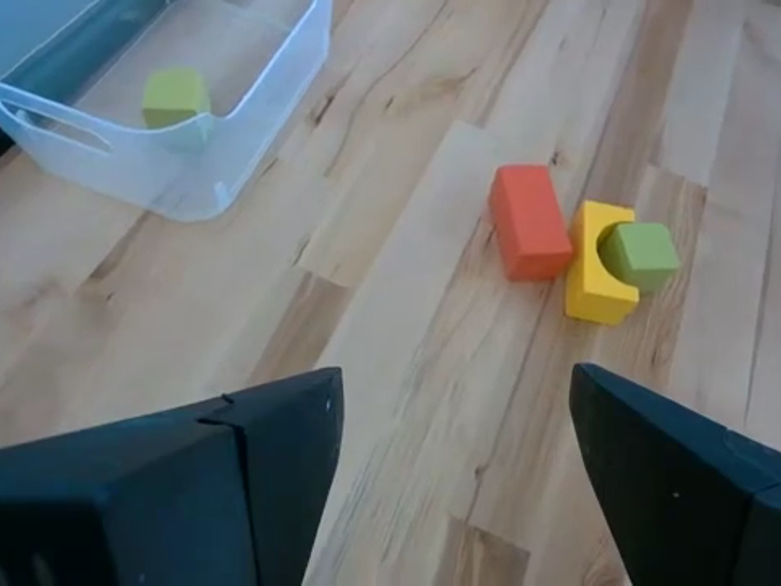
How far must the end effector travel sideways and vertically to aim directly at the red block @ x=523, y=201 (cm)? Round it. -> 5 cm right; 1 cm up
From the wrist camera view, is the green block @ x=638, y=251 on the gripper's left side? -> No
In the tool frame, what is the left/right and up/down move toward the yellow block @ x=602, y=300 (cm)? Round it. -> 9 cm right; 4 cm down
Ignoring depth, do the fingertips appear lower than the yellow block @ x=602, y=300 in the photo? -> Yes
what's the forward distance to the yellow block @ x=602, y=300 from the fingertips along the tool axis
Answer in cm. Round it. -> 16 cm
